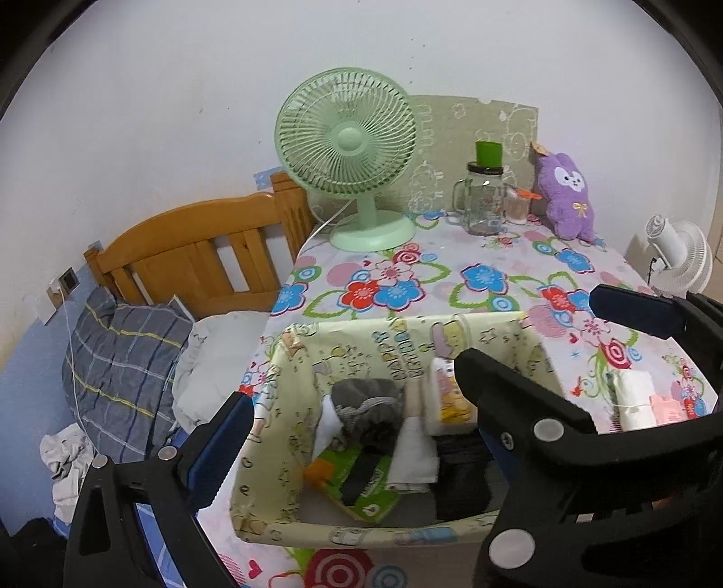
Q: which one is more distant the spot at pixel [360, 140] or the spot at pixel [462, 319]
A: My answer is the spot at pixel [360, 140].
Q: Tell me how far it is between the white folded cloth at [413, 454] and the yellow cartoon tissue pack at [449, 395].
A: I'd say 4.9 cm.
Q: Give the 3D distance separating the green packet at [361, 486] and the pale yellow cartoon-print box at [490, 337].
A: 15.1 cm
Q: Give the 3D distance separating the purple plush bunny at [567, 196] and the green desk fan at [352, 149].
A: Around 46.5 cm.
